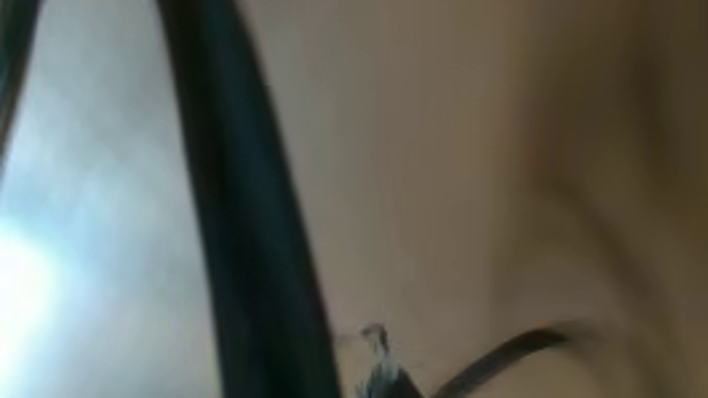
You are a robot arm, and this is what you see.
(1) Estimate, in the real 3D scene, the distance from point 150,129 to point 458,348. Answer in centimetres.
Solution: 9.9 cm.
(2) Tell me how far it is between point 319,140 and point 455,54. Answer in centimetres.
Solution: 4.1 cm.
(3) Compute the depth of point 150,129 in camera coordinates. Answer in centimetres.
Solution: 21.9 cm.
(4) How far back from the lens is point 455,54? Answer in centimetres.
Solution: 22.0 cm.
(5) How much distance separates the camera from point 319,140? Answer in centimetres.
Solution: 22.2 cm.
